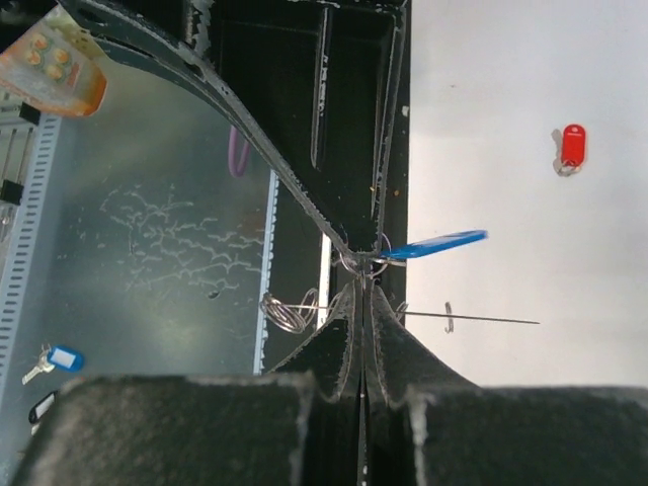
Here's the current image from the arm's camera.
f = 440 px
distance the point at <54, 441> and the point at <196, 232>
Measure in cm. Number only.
52.9

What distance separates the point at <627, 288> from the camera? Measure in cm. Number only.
39.0

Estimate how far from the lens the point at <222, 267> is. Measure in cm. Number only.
52.3

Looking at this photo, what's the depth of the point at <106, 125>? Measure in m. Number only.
0.630

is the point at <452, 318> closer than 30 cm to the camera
No

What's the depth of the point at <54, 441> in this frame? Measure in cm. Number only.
3.3

